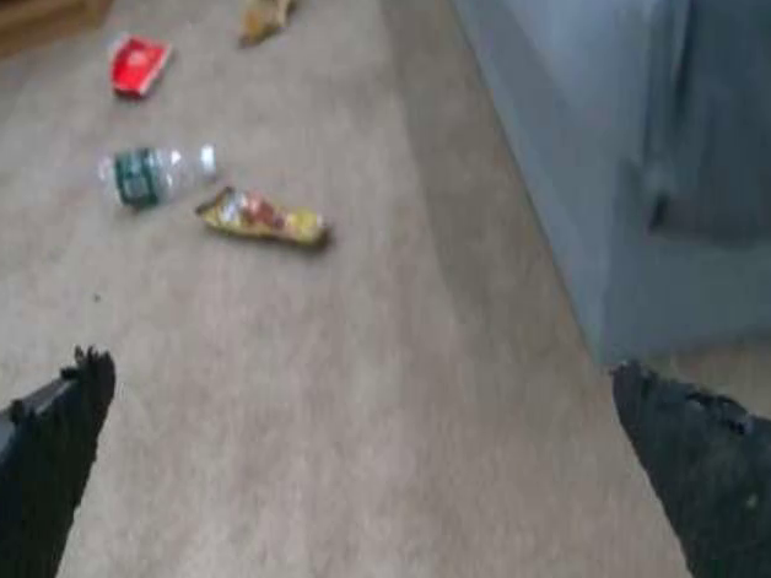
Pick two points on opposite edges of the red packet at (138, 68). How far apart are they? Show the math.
True size ≈ 9.4 cm
Opposite edges: (111, 62), (159, 73)
Size in the image = √((159 − 111)² + (73 − 62)²) = 49 px
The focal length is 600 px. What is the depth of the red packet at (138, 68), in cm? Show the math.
Depth = focal length × true size ÷ size in the image = 600 × 9.4 ÷ 49 = 115.1 cm
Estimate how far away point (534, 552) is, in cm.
46.6
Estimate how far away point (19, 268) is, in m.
0.897
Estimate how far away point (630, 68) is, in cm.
36.4
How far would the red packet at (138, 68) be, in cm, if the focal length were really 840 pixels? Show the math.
Depth = focal length × true size ÷ size in the image = 840 × 9.4 ÷ 49 = 161.1 cm
